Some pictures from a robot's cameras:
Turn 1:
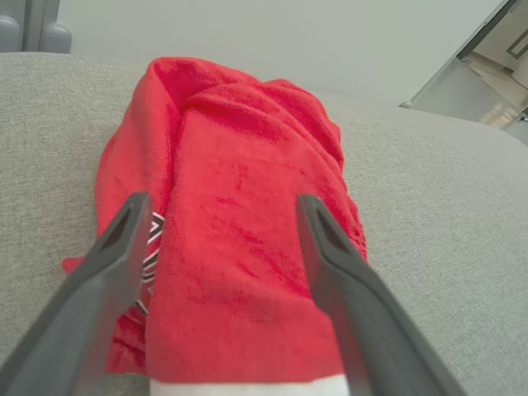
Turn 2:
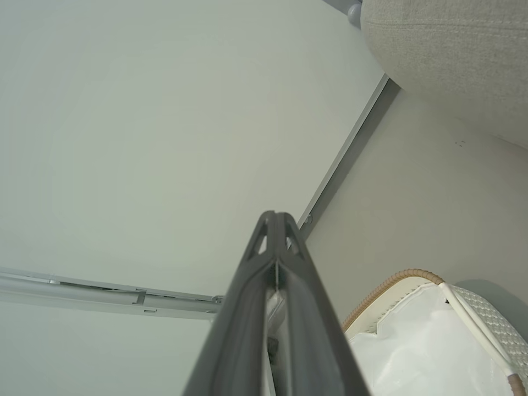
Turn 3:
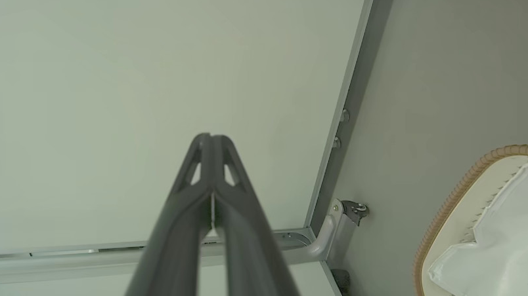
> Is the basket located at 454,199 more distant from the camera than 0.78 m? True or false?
False
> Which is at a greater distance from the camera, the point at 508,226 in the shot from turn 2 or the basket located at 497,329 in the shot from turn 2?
point at 508,226 in the shot from turn 2
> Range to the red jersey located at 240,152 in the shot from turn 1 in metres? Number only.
0.167
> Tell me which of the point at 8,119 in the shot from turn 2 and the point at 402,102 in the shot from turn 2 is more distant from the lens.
point at 402,102 in the shot from turn 2
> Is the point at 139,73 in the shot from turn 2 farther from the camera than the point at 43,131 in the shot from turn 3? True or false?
False
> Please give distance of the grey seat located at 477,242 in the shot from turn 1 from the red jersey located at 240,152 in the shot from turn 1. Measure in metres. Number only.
0.301
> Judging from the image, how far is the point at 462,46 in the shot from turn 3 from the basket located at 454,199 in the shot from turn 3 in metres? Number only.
0.315
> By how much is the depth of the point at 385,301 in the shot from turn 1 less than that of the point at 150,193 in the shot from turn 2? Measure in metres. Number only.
0.667
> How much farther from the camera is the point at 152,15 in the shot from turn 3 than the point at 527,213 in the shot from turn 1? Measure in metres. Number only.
0.123
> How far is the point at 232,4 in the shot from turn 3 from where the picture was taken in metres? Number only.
0.630
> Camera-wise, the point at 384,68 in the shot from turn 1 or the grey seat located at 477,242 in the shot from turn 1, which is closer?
grey seat located at 477,242 in the shot from turn 1
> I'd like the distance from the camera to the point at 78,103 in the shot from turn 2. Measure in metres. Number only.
0.593
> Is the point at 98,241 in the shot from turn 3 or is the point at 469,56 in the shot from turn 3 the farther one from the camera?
point at 98,241 in the shot from turn 3
